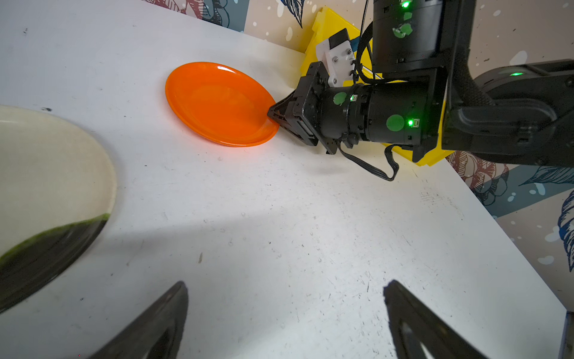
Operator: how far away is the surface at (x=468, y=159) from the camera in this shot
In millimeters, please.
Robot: 586
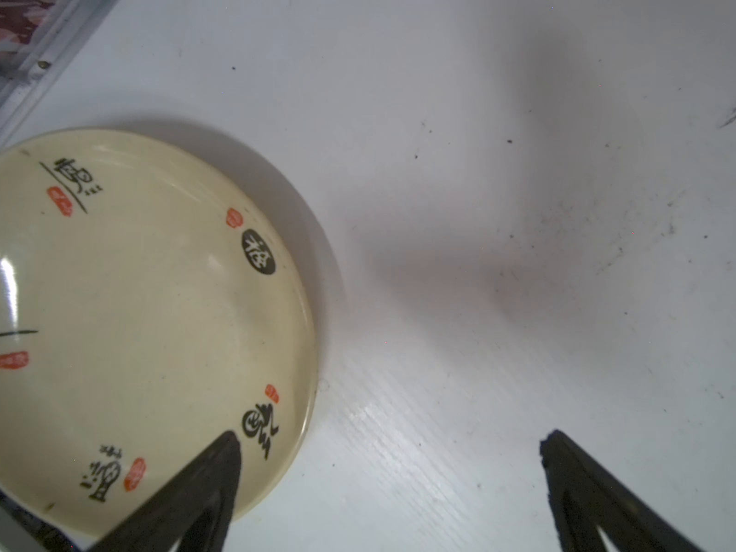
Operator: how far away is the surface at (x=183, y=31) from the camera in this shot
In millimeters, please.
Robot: 121
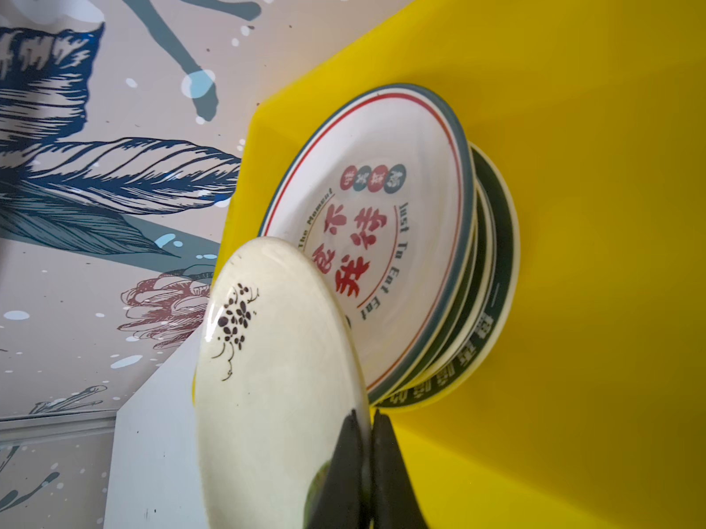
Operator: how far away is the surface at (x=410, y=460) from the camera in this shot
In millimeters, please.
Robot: 200
